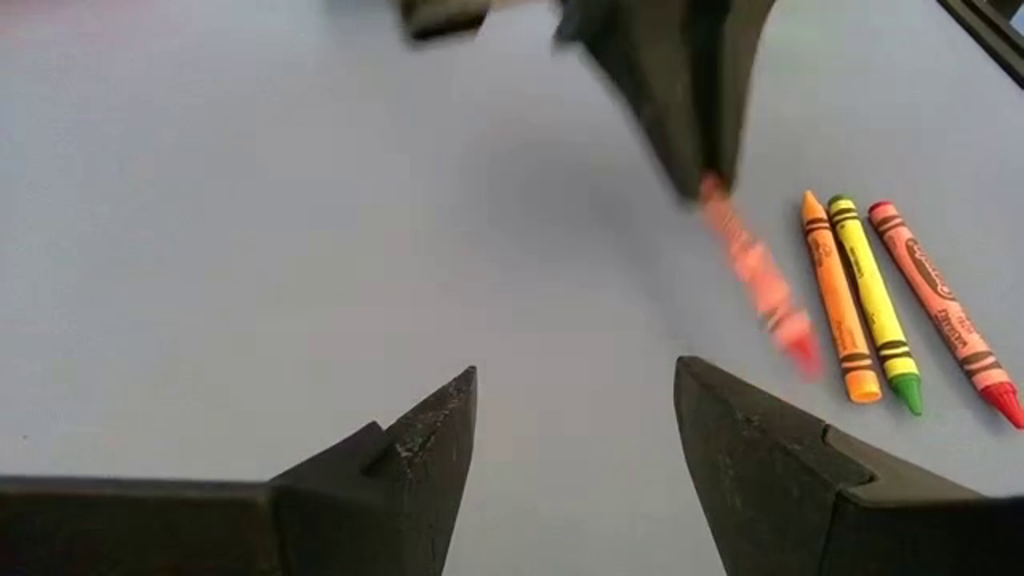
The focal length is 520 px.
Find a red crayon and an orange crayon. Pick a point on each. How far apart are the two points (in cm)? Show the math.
Red crayon: pixel (784, 317), depth ≈ 16.5 cm
Orange crayon: pixel (837, 296), depth ≈ 17.8 cm
Offset in the image plane ≈ 2.6 cm
Depth offset = 17.8 - 16.5 = 1.3 cm
Straight-line distance = √(offset in the image plane² + depth offset²) = √(2.6² + 1.3²) = 2.9 cm
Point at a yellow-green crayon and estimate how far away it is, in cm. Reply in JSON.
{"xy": [880, 312], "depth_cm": 17.3}
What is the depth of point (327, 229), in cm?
22.6
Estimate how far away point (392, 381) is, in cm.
17.9
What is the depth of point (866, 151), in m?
0.234
